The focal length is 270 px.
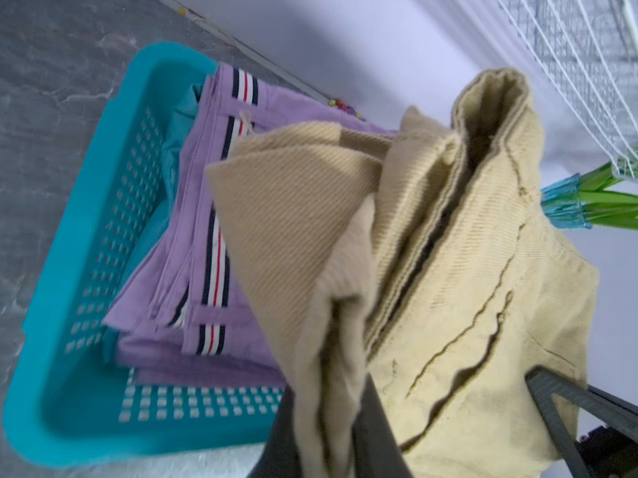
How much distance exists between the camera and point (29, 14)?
236mm

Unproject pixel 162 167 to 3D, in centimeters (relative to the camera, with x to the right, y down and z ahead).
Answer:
(-14.0, -6.0, 23.9)

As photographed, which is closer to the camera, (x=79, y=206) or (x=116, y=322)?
(x=79, y=206)

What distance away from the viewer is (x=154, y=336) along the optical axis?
0.657 ft

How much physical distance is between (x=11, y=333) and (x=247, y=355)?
18.1cm

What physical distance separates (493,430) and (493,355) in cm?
5.8

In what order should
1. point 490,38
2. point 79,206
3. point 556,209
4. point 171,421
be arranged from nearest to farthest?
point 79,206 < point 171,421 < point 490,38 < point 556,209

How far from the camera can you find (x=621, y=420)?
145 mm

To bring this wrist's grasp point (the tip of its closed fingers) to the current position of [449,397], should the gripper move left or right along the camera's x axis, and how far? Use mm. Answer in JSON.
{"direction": "right", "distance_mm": 75}

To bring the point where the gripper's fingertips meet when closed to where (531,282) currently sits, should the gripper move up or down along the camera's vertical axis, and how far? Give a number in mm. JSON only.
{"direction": "up", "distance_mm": 26}

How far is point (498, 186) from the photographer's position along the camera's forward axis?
0.098m

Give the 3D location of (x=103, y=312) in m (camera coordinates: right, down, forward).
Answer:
(-0.156, 0.050, 0.195)

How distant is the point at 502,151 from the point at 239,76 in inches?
7.54

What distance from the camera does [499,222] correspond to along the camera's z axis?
0.108m

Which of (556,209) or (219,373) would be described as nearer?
(219,373)

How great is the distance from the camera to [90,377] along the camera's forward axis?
0.182 meters

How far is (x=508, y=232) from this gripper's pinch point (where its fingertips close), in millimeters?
98

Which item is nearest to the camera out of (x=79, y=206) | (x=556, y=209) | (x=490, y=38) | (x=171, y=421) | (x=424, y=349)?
(x=424, y=349)

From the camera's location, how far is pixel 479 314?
13.8 centimetres

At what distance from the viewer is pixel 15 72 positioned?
0.227 metres

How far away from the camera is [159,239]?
20.5cm

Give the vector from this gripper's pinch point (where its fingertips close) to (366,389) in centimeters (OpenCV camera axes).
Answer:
(1.1, -1.4, -2.9)

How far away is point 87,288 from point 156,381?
0.263ft

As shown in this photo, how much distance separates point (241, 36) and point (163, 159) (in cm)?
21.7

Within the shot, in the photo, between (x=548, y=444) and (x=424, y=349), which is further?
(x=548, y=444)

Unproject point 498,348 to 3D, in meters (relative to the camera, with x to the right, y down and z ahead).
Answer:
(0.103, 0.059, 0.154)

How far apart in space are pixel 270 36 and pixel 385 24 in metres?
0.146
